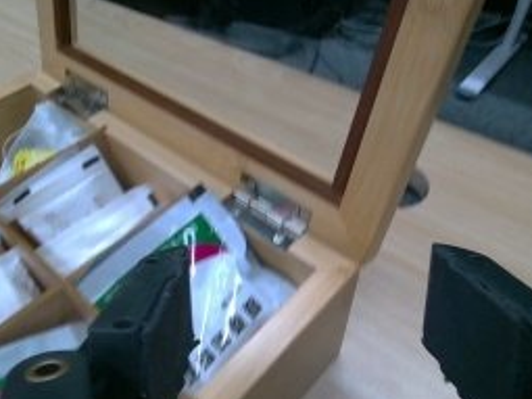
width (the hinge at column 276, row 218) = 0.017 m
